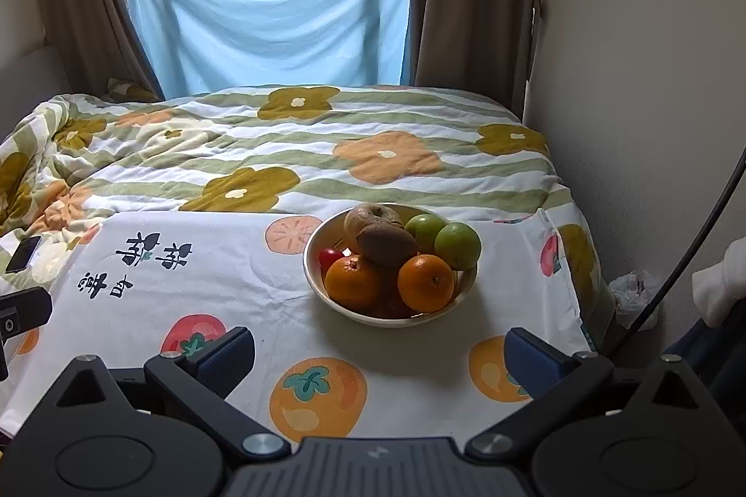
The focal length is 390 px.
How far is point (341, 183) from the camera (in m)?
0.94
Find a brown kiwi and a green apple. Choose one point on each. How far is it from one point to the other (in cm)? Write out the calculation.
Brown kiwi: at (389, 246), depth: about 40.5 cm
Green apple: at (456, 244), depth: about 42.3 cm
Gap in the image plane: about 7.4 cm
Depth gap = 42.3 - 40.5 = 1.8 cm
Total distance = sqrt(gap in the image plane^2 + depth gap^2) = sqrt(7.4^2 + 1.8^2) = 7.6 cm
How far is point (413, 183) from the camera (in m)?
0.96
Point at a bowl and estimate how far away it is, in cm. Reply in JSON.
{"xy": [328, 234], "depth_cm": 49.3}
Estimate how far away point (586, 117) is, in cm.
107.1
